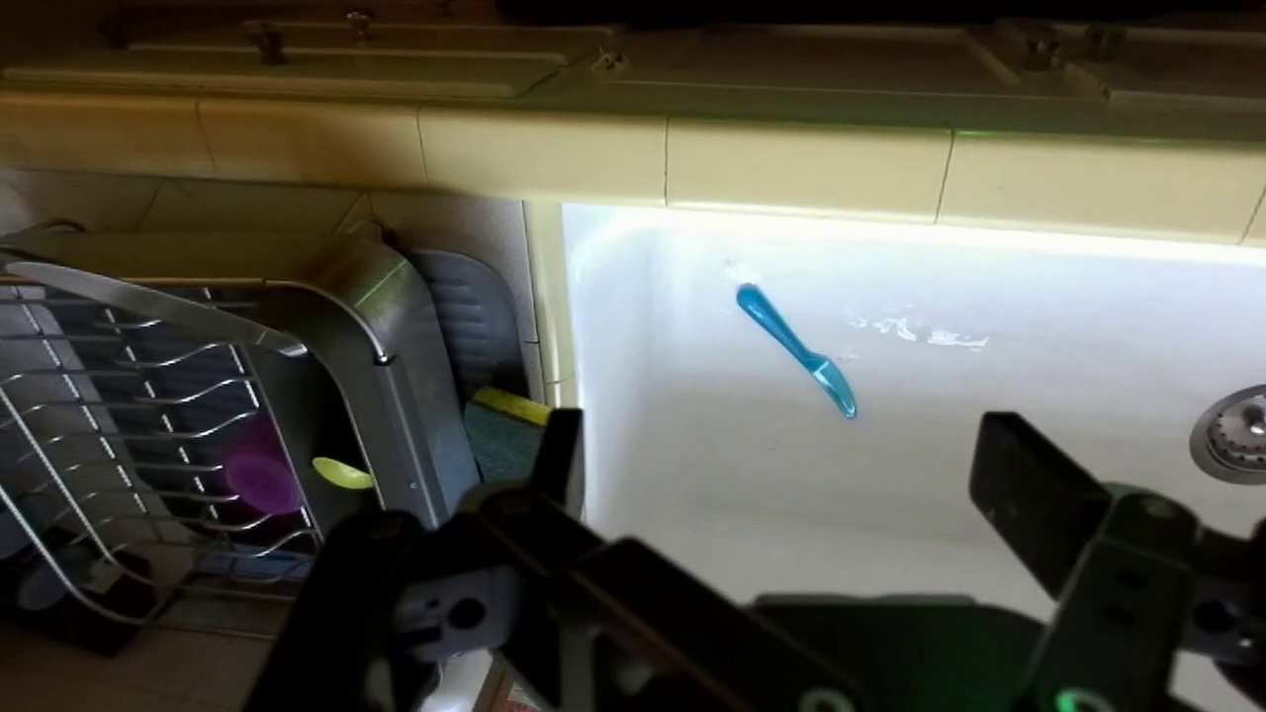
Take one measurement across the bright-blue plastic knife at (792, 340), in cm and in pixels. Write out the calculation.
Real span ≈ 16.9 cm
Edges: (739, 284), (857, 409)
Span in pixels = √((857 − 739)² + (409 − 284)²) = 172 px
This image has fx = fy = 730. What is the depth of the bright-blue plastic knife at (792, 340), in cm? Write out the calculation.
Distance = focal length × real span / span in pixels = 730 × 16.9 / 172 = 71.7 cm
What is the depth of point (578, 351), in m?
0.541
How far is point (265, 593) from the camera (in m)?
0.622
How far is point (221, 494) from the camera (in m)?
0.595
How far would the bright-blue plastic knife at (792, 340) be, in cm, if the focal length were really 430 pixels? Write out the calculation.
Distance = focal length × real span / span in pixels = 430 × 16.9 / 172 = 42.2 cm
